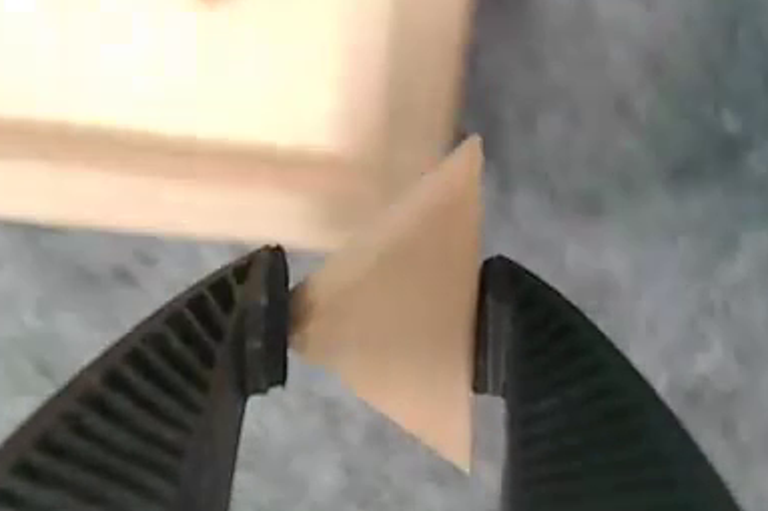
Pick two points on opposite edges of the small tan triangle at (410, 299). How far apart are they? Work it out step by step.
Actual span ≈ 2.5 cm
Edge pixels: (295, 294), (475, 303)
Span in pixels = √((475 − 295)² + (303 − 294)²) = 180 px
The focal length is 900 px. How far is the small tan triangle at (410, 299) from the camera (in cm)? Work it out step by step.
Depth = focal length × actual span / span in pixels = 900 × 2.5 / 180 = 12.5 cm
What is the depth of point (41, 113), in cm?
13.5
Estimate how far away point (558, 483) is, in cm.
8.6
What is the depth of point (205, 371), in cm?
10.2
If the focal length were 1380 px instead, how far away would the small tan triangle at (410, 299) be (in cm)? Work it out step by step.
Depth = focal length × actual span / span in pixels = 1380 × 2.5 / 180 = 19.2 cm
